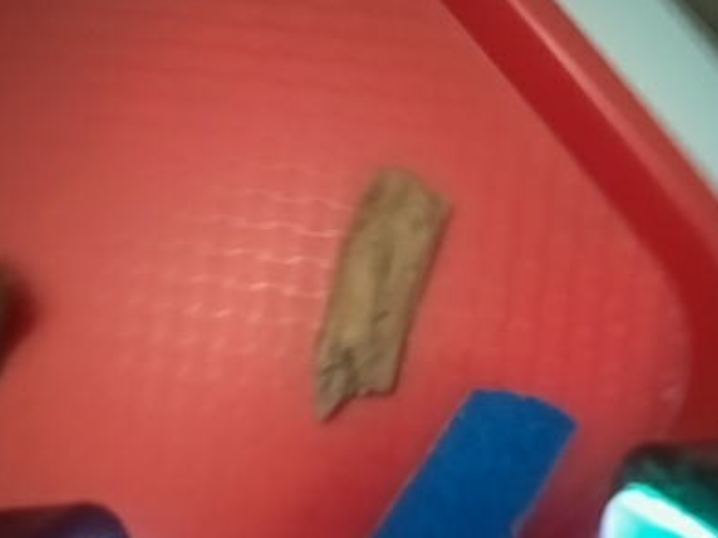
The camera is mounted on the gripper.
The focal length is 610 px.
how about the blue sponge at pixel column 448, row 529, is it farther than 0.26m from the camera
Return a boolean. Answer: false
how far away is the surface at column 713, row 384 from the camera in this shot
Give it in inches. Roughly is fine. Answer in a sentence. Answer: From the lens, the surface at column 713, row 384 is about 6in away.
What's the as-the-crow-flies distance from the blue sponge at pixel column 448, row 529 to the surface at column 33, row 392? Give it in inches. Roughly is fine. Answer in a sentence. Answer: Taking depth into account, the blue sponge at pixel column 448, row 529 and the surface at column 33, row 392 are 5in apart.
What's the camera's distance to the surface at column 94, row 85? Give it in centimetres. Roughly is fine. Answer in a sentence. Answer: In this image, the depth of the surface at column 94, row 85 is roughly 18cm.
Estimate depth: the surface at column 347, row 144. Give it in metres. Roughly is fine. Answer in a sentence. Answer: In camera coordinates, the surface at column 347, row 144 has a depth of 0.17m.
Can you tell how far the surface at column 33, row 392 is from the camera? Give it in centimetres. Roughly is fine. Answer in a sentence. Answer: The depth of the surface at column 33, row 392 is 16cm.
